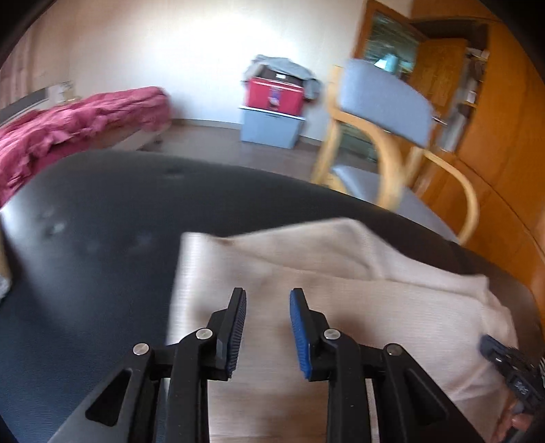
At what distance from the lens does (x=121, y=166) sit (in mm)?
249

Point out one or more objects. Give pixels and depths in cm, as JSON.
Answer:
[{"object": "pale blue bin", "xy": [270, 130], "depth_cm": 185.3}, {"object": "sweater", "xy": [272, 266], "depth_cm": 15.3}, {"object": "red box", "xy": [275, 96], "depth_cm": 160.4}]

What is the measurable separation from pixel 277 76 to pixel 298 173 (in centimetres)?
89.1

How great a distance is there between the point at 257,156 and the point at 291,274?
165.9 cm

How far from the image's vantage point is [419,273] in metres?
0.166

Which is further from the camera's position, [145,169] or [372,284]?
[145,169]

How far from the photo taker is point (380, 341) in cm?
11.4

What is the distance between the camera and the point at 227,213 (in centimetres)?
22.0

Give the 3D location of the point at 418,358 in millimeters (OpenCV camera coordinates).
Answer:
(113, 100, 105)

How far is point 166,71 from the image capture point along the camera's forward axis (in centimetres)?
165.2

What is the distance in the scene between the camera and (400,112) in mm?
588

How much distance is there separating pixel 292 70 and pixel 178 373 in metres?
1.916

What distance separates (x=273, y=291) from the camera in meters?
0.134

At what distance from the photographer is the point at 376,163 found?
2497 millimetres

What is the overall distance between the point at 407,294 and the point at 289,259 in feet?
0.353

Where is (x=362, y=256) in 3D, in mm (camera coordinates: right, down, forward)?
(78, 29, 169)

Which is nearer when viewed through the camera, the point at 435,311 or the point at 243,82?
the point at 435,311

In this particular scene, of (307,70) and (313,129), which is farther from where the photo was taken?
(313,129)
